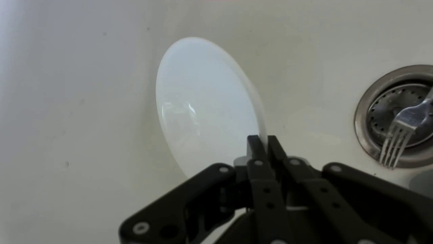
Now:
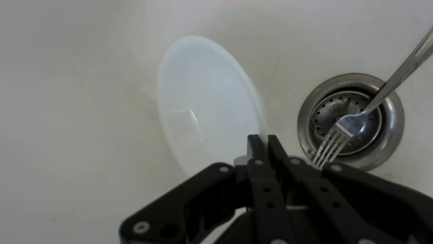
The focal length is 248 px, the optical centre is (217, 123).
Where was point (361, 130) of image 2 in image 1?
[424, 121]
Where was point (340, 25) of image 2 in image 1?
[380, 23]
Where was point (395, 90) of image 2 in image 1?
out of view
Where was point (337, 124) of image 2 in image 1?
[396, 118]
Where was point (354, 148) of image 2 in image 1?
[418, 139]
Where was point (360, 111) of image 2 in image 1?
[420, 102]
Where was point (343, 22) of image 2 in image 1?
[383, 19]
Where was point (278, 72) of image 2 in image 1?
[325, 82]
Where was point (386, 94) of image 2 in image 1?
out of view
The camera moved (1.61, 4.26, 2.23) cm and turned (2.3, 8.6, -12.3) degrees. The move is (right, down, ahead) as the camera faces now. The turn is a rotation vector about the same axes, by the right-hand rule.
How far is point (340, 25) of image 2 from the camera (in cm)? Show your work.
Same point in image 1: (380, 23)
Lens distortion: small
Corrected for the turn = (380, 23) rotated by (-2.3, -8.6, 12.3) degrees = (344, 72)
Parallax in y = 72 - 25 = 47 px
Pixels from centre = 72 - 123 = -51 px
Depth = (focal length · move down - pixels from centre · move ahead) / parallax = (248 · 4.26 - (-51) · 2.23) / 47 = (1056.48 - (-113.73)) / 47 = 1170.21 / 47 = 24.9 cm
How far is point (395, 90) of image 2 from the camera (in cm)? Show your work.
Same point in image 1: out of view, so can't triangulate
Estimated depth ≈ 26.0 cm
